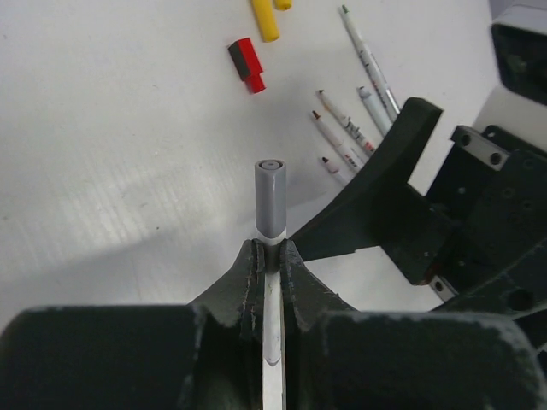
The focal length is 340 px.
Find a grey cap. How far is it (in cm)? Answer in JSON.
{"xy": [270, 171], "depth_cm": 12.9}
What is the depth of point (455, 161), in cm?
18.7
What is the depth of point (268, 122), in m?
0.24
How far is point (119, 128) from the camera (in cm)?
17.8
